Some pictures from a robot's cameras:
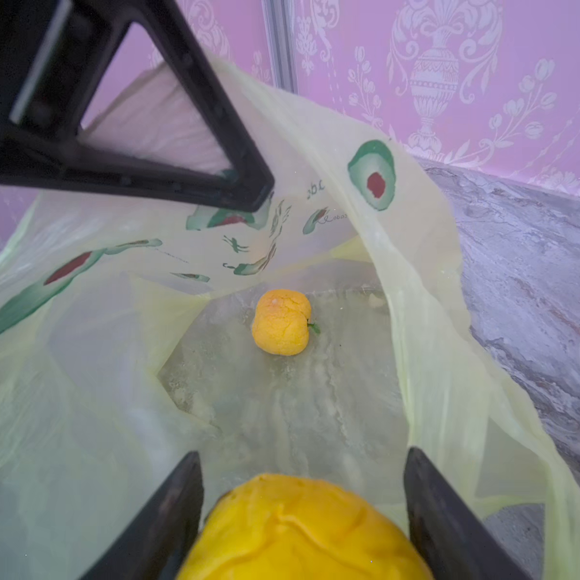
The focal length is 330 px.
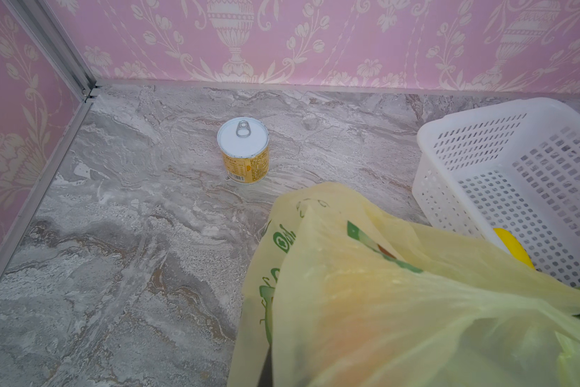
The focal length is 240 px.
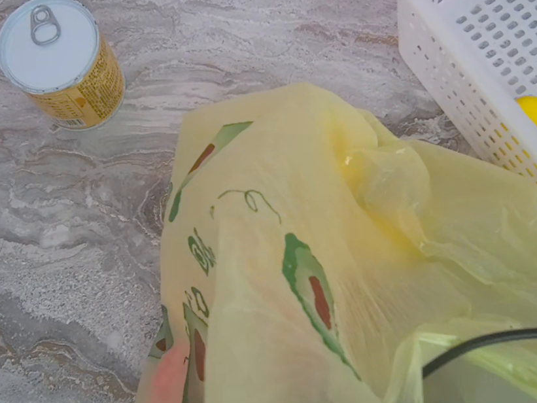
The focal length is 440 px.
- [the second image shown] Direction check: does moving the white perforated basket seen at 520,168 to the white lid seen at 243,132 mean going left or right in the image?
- left
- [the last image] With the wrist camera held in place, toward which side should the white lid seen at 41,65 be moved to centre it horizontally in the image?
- right
